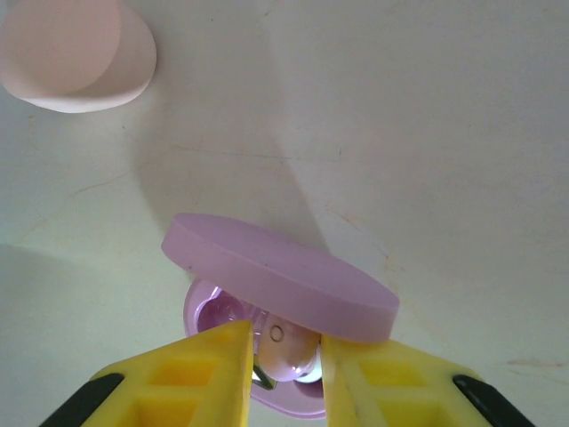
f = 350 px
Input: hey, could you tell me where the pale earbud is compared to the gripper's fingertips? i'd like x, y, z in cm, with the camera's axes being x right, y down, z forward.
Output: (-0.1, -0.1, -1.1)
